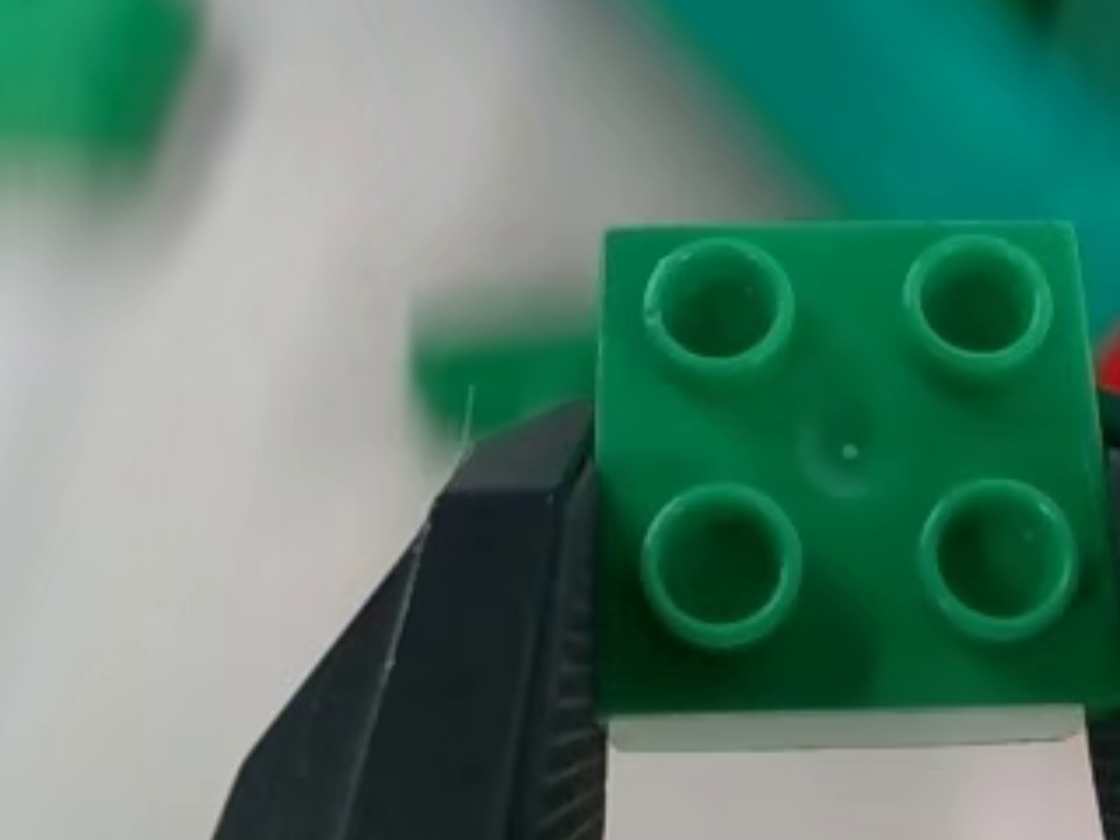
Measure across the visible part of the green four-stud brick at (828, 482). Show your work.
Actual span ≈ 3.2 cm
Opposite edges: (598, 488), (1102, 476)
Apparent span = √((1102 - 598)² + (488 - 476)²) = 504 px
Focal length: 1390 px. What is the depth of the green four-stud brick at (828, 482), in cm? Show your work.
Depth = focal length · actual span / apparent span = 1390 · 3.2 / 504 = 8.8 cm
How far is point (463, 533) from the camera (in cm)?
7.6
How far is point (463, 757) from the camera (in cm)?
6.2
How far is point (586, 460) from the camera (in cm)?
8.9
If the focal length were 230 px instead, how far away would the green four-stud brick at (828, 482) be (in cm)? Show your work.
Depth = focal length · actual span / apparent span = 230 · 3.2 / 504 = 1.5 cm
